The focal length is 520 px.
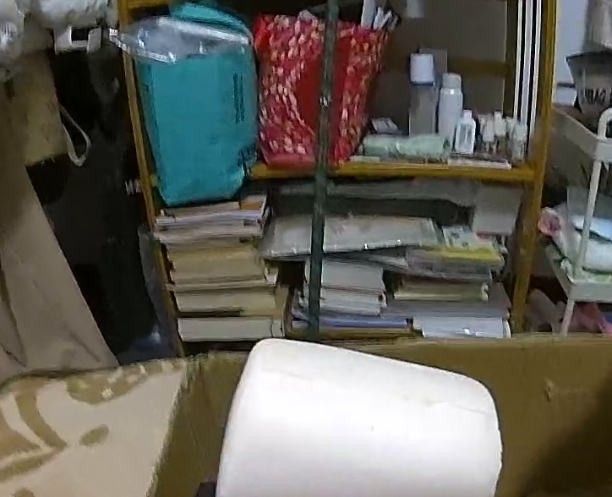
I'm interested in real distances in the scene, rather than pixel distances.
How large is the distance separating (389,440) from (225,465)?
29mm

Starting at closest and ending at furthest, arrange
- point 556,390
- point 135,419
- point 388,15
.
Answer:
point 556,390 < point 135,419 < point 388,15

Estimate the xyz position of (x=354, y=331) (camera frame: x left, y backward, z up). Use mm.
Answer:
(-92, -983, -158)

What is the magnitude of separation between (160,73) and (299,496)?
77.2cm

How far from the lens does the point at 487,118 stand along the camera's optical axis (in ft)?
2.992

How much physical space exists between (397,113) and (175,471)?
35.37 inches

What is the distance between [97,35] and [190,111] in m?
0.201

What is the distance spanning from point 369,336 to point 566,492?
74.3cm

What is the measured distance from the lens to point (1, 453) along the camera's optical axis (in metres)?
0.330

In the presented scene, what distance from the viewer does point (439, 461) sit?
0.269ft

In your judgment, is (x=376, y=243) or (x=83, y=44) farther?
(x=376, y=243)

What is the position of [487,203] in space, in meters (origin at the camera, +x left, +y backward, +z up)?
(-0.335, -0.938, 0.094)

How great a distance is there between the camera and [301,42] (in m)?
0.780

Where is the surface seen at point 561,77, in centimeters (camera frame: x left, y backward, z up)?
(-50.8, -94.5, 37.7)

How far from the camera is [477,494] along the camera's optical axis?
8.0 centimetres

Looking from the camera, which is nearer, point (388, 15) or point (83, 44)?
point (83, 44)

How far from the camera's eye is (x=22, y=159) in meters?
0.805

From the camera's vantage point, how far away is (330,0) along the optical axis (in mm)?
719

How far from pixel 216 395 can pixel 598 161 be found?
660 millimetres

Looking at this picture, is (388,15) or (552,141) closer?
(388,15)

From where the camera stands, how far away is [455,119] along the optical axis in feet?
2.971

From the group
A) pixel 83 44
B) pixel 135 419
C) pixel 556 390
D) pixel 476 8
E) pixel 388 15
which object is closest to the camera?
pixel 556 390

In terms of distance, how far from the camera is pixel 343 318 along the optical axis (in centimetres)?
97.9
